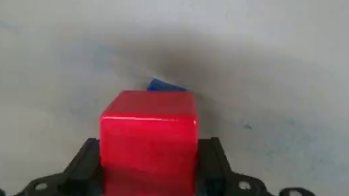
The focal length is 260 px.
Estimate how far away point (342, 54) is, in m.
0.218
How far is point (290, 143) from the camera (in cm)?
23.2
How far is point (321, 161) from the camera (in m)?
0.233
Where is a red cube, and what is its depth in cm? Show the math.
Location: (148, 148)
Edge pixels: (99, 140), (197, 143)
Size in pixels = sqrt((197 - 99)^2 + (143 - 140)^2) = 98 px
Real size ≈ 4.4 cm
Depth = focal length * real size / size in pixels = 260 * 4.4 / 98 = 11.7 cm
